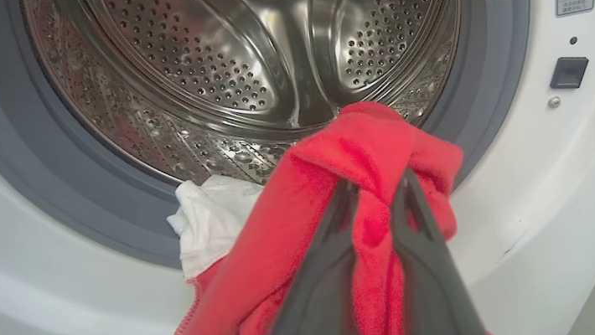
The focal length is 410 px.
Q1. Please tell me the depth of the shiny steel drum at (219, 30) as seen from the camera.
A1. 24.5 inches

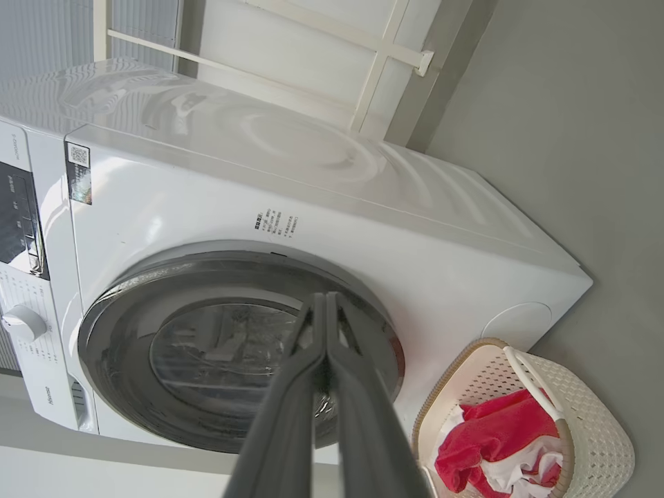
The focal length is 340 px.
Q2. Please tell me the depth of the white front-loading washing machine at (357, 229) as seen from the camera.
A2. 17.0 inches

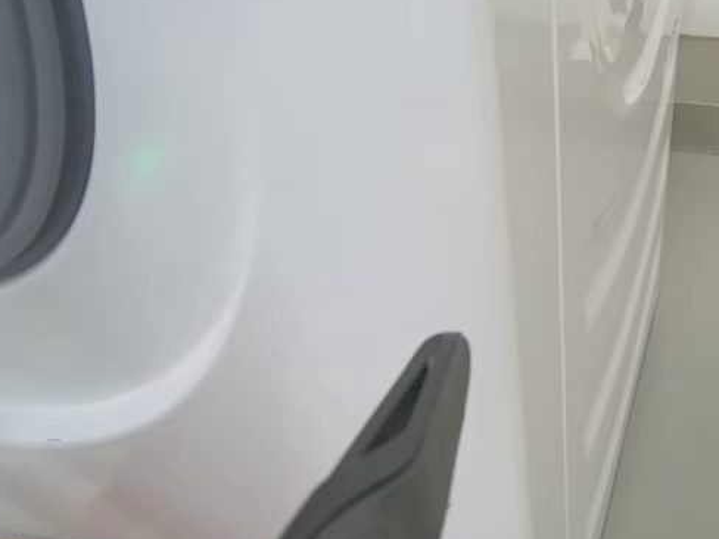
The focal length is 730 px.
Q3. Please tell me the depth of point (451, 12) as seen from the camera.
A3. 6.8 inches

